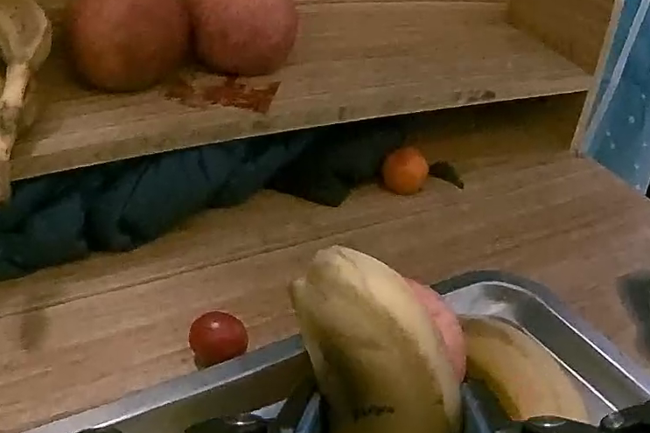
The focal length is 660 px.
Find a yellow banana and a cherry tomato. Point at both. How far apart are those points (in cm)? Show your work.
Yellow banana: at (380, 404), depth ≈ 12.4 cm
Cherry tomato: at (218, 336), depth ≈ 26.8 cm
Difference across the image ≈ 7.2 cm
Depth difference = 26.8 - 12.4 = 14.4 cm
Distance = sqrt(difference across the image^2 + depth difference^2) = sqrt(7.2^2 + 14.4^2) = 16.1 cm
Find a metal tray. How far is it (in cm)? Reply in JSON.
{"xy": [555, 325], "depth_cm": 32.2}
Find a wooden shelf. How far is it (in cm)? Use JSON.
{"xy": [388, 80], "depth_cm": 39.2}
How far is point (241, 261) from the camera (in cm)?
33.6
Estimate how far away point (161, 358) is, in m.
0.275
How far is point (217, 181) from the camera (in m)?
0.340
